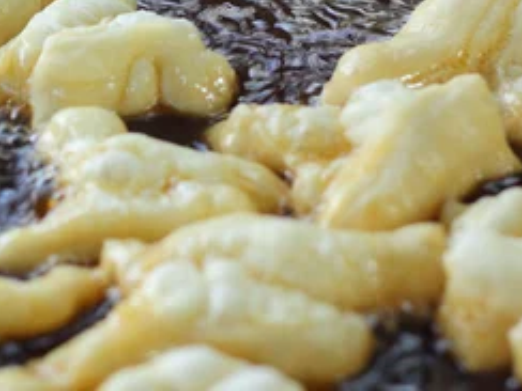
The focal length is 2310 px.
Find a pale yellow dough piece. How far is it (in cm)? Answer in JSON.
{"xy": [306, 261], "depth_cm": 55.6}
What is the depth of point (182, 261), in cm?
55.5
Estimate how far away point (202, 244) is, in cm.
56.0
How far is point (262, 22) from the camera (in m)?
0.688
